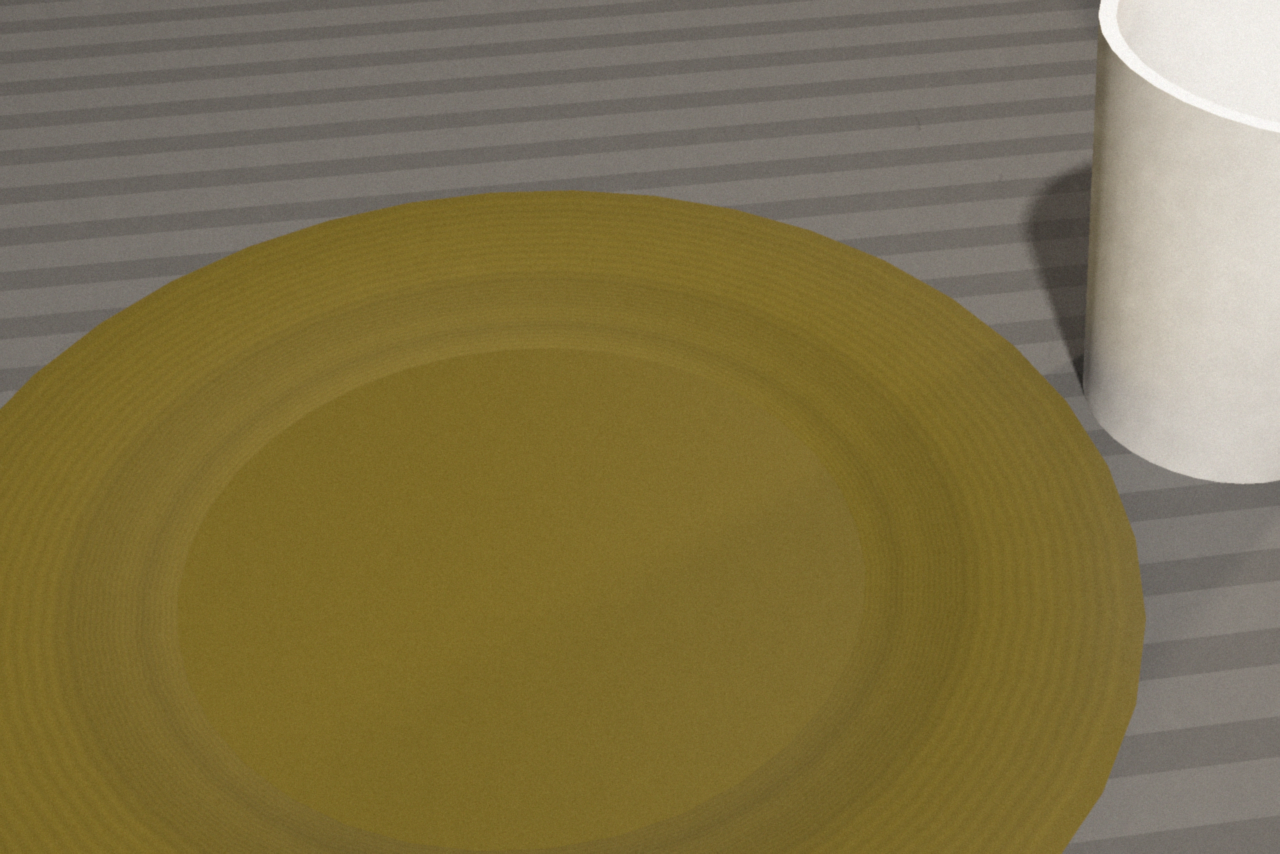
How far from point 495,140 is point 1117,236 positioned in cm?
18.1

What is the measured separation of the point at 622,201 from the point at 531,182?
1.63 inches

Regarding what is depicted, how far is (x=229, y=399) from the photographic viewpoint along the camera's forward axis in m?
0.324

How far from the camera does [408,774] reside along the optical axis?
258 millimetres

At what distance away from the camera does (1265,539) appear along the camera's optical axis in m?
0.301

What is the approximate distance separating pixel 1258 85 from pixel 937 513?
112 mm

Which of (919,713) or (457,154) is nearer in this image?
(919,713)

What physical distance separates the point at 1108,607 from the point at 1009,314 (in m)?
0.102

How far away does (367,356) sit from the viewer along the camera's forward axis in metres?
0.338

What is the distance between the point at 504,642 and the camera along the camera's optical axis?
0.916 ft

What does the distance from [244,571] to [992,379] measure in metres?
0.151

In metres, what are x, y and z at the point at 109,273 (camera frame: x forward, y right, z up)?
(0.372, -0.125, 0.036)

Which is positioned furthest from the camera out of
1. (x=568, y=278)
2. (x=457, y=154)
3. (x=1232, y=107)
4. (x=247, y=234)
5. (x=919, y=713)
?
(x=457, y=154)

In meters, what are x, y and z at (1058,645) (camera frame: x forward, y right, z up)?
(0.266, 0.071, -0.037)

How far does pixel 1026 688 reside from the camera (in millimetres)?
259

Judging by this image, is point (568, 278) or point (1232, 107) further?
point (568, 278)

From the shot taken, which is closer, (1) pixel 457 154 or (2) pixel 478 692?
(2) pixel 478 692

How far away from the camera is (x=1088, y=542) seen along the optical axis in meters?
0.283

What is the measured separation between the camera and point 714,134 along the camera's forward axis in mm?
417

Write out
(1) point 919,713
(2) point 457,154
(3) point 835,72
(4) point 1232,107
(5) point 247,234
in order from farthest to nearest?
(3) point 835,72
(2) point 457,154
(5) point 247,234
(4) point 1232,107
(1) point 919,713

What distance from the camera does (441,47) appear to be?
455 mm

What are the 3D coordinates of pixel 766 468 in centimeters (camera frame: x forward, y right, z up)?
(31.2, 2.5, -0.8)

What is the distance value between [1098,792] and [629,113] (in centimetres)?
24.3
